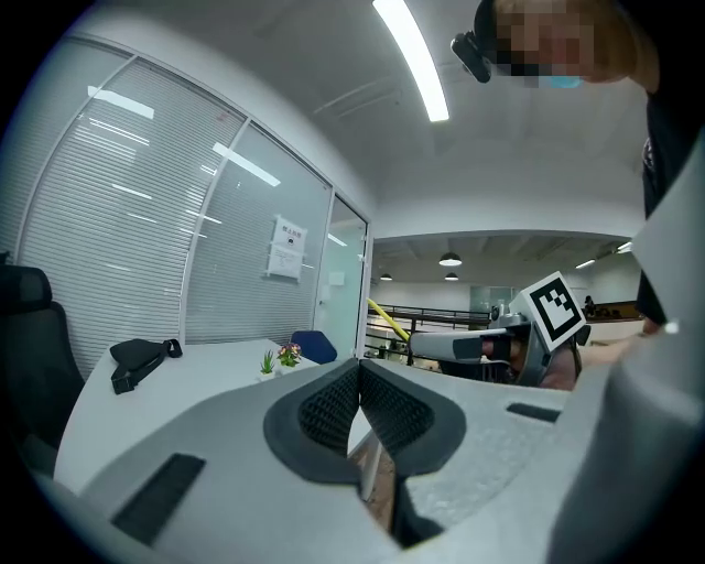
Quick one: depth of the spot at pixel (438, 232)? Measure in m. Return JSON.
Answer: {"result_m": 2.04}
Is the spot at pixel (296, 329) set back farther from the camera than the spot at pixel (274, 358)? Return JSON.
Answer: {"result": true}
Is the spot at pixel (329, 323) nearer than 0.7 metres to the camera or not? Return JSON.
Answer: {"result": false}
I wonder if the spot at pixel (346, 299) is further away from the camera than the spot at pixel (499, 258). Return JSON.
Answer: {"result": false}
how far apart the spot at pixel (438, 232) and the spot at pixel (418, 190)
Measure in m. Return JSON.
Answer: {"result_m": 0.80}
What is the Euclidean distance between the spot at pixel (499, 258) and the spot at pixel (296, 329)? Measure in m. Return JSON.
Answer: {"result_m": 5.53}
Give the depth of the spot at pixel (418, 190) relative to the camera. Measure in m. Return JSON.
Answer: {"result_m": 2.27}
